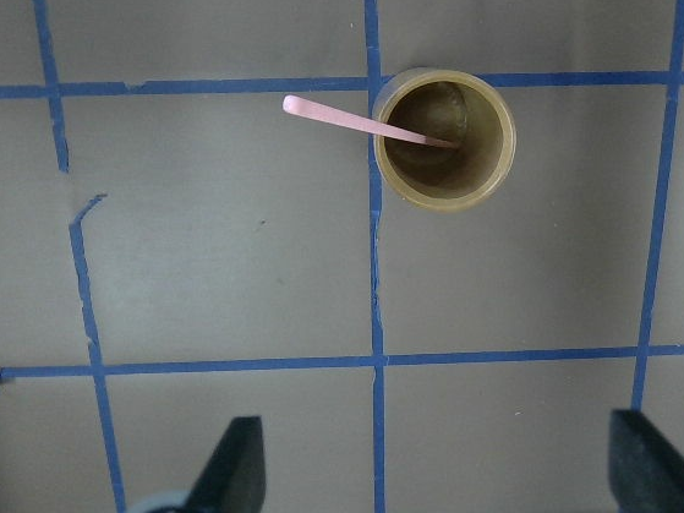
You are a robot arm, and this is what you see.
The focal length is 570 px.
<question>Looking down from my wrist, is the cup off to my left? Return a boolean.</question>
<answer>false</answer>
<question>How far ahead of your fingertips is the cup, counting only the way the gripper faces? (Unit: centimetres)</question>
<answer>approx. 28.2 cm</answer>
